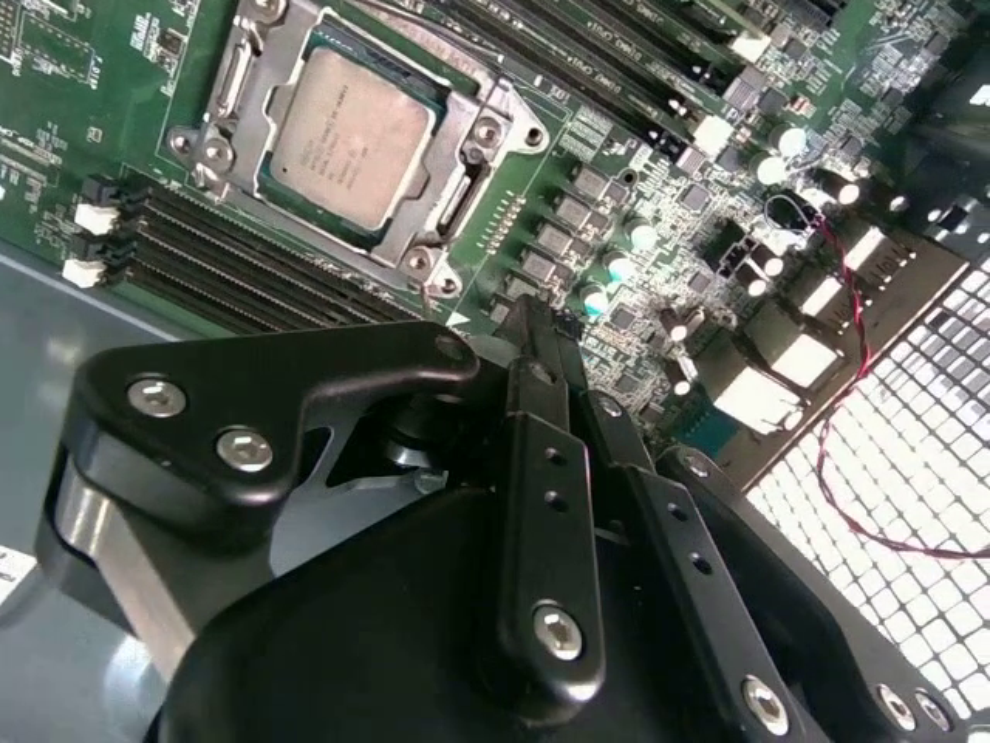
Question: Is the chip at pixel <356, 135> small enough across to fit a 3.6 in opening? True or false?
Answer: true

Question: Give the depth of the chip at pixel <356, 135> relative to the camera. No need to be exact.
Answer: Depth: 7 in.

Question: Give me the range from the camera to the green motherboard. No need to be exact.
Answer: 7 in or so.

